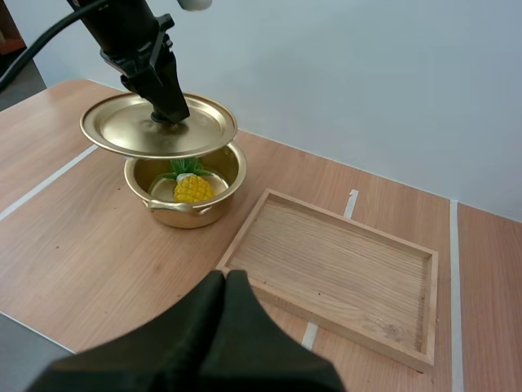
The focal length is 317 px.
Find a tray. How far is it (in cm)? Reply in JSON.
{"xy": [334, 268], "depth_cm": 41.7}
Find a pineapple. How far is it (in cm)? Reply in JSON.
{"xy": [191, 188], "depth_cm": 43.0}
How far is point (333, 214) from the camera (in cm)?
46.3
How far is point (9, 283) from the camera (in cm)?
37.1
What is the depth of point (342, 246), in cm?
44.3
